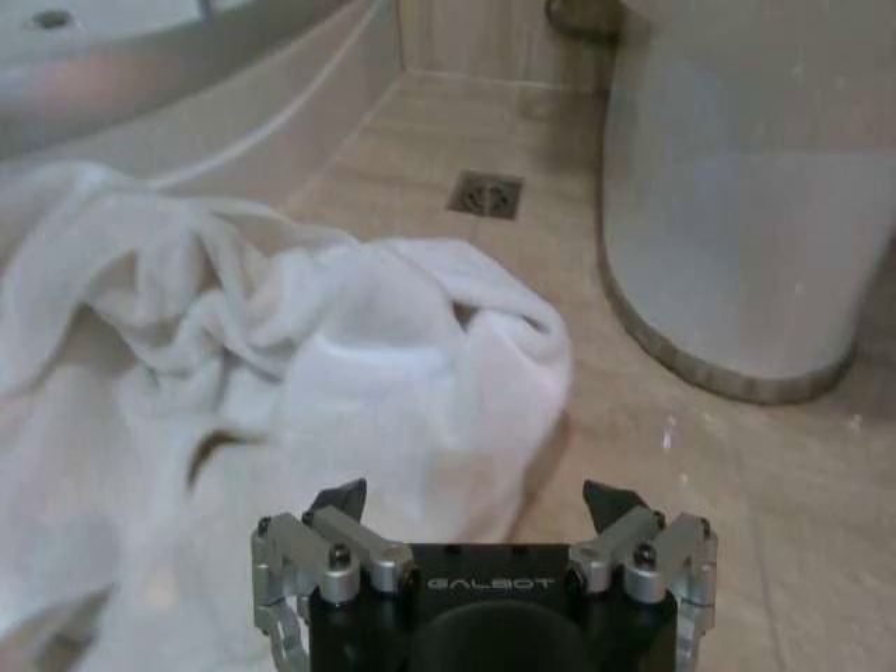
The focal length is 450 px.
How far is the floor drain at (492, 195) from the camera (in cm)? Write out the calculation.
True size ≈ 10.4 cm
Endpoints: (453, 190), (520, 199)
Size in pixels = √((520 − 453)² + (199 − 190)²) = 68 px
Depth = focal length × true size / size in pixels = 450 × 10.4 / 68 = 68.8 cm
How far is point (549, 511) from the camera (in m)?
0.381
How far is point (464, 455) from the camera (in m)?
0.332
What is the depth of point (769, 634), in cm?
31.8
